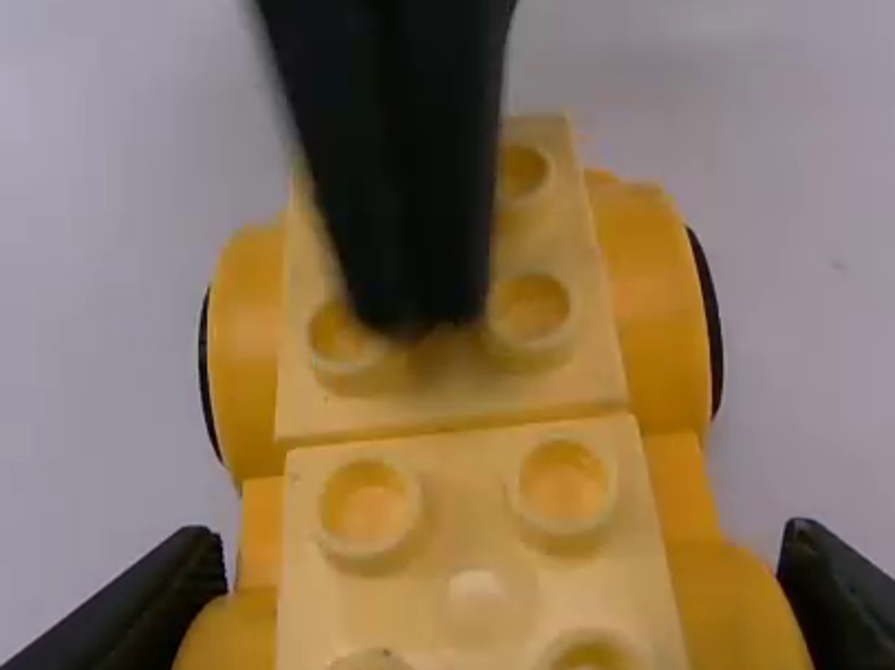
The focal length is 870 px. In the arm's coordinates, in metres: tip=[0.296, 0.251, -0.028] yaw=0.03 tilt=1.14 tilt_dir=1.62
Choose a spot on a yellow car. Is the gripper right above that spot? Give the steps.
Yellow car: at (470, 492)
Where the gripper would land: (498, 573)
Gap right in the image ≈ -0.001 m
Gap up in the image ≈ -0.002 m
Image right, in the arm's axes = (cos(yaw), sin(yaw)) = (cos(0.03), sin(0.03)) = (1.000, 0.030)
Image up, in the arm's axes = (-sin(yaw), cos(yaw)) = (-0.030, 1.000)
Move = gap right · image right + gap up · image up = -0.001 · (1.000, 0.030) + (-0.002) · (-0.030, 1.000) = (-0.001, -0.002) m
Goal = tip + move = (0.296, 0.251) + (-0.001, -0.002) = (0.295, 0.249) m
Length of the move = √((-0.001)² + (-0.002)²) = 0.002 m
Lined up (within 0.02 m)? 0.002 < 0.02, so yes
